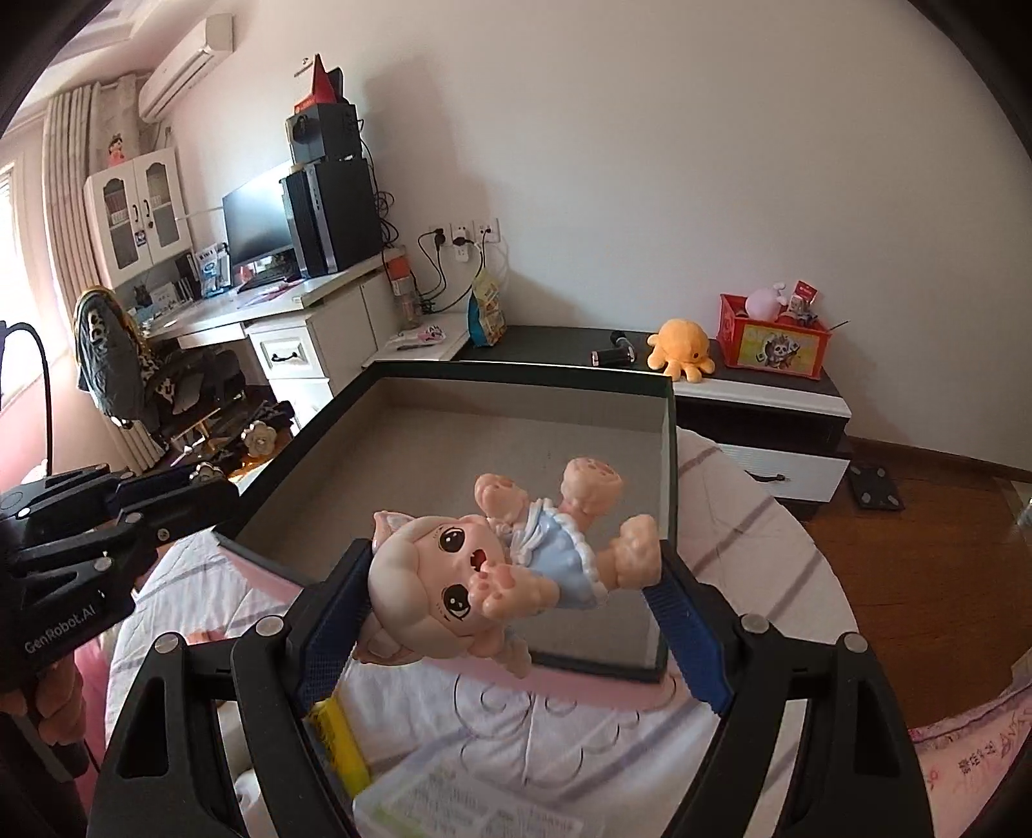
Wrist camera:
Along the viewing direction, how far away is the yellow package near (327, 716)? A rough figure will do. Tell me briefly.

The yellow package near (327, 716) sits about 6in away.

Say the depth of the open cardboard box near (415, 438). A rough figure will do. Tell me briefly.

Close to 14in.

